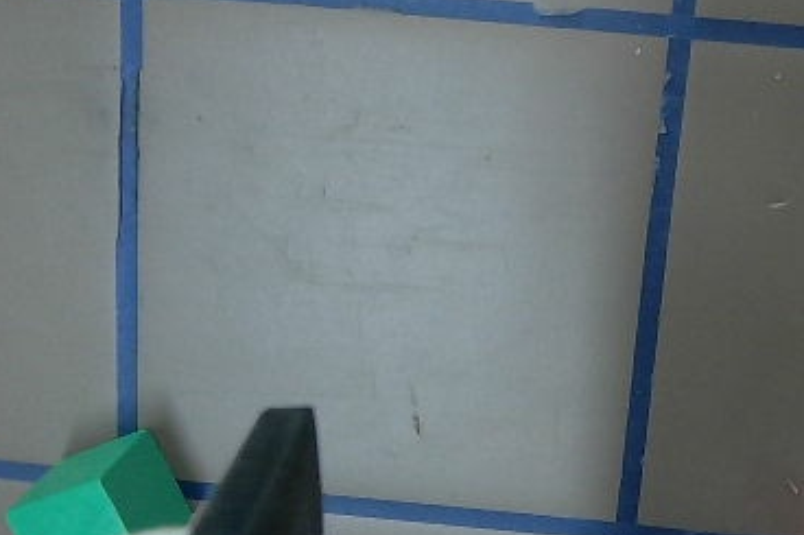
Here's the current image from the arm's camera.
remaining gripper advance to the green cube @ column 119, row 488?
244 mm.
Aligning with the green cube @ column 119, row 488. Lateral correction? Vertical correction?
Left by 200 mm, down by 147 mm.
